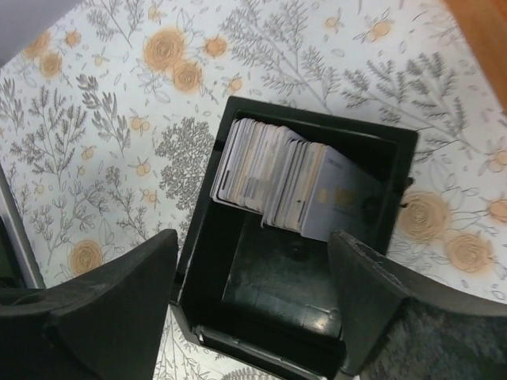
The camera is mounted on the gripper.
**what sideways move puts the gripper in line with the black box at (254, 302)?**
0.1 cm right

